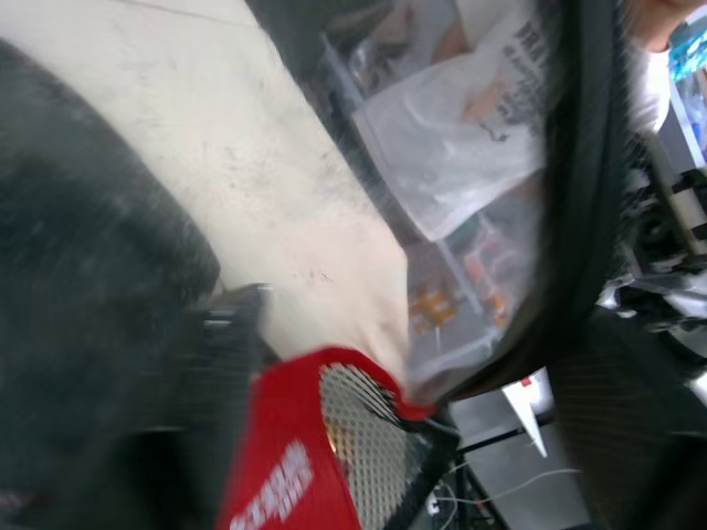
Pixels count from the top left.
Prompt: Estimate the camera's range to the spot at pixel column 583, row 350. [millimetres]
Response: Looks like 77 millimetres.

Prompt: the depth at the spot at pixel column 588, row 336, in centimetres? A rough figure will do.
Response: The camera is 8 centimetres from the spot at pixel column 588, row 336.

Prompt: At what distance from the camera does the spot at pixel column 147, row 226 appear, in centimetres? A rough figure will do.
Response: 21 centimetres.

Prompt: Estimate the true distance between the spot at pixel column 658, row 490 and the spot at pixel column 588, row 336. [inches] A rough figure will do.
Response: Best guess: 1 inch.

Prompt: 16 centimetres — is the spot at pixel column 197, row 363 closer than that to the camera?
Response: Yes

